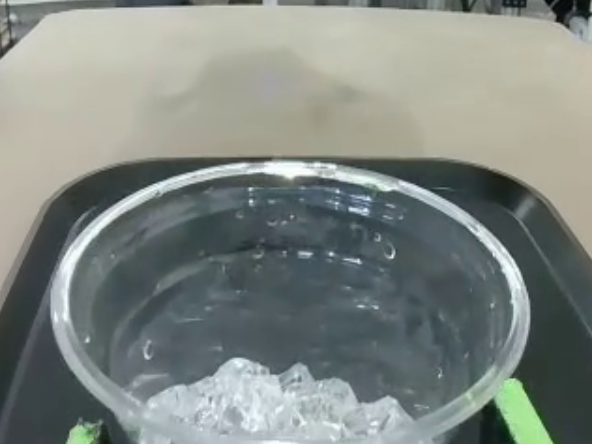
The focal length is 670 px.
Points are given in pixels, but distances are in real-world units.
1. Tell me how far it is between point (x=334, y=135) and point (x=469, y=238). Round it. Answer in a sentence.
Taking depth into account, point (x=334, y=135) and point (x=469, y=238) are 30 cm apart.
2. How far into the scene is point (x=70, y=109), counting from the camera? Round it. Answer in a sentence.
Point (x=70, y=109) is at a depth of 47 cm.
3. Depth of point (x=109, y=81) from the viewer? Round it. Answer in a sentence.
The depth of point (x=109, y=81) is 51 cm.
